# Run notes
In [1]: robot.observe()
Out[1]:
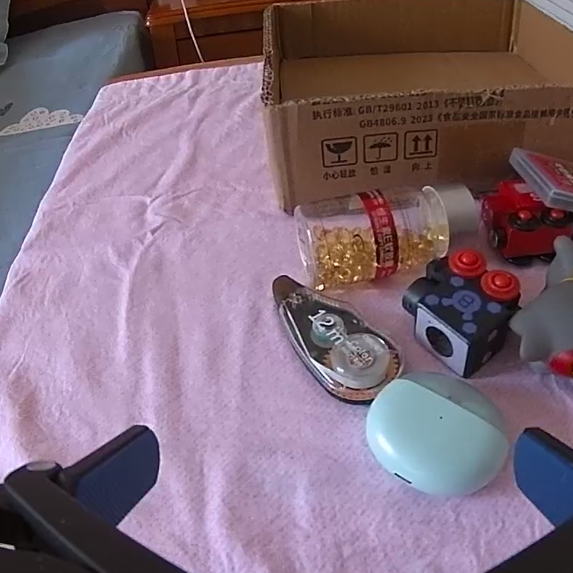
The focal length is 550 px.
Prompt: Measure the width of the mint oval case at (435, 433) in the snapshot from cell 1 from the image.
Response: Approximately 0.059 m

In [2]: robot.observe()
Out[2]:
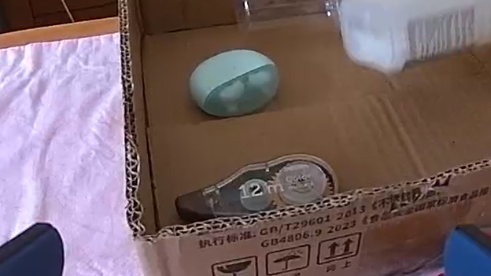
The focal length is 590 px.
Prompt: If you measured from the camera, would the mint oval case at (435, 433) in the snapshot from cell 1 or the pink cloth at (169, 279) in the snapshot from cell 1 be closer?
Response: The mint oval case

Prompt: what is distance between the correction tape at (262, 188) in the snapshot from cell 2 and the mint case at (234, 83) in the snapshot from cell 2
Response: Approximately 0.081 m

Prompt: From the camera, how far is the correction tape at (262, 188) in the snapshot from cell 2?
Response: Approximately 0.312 m

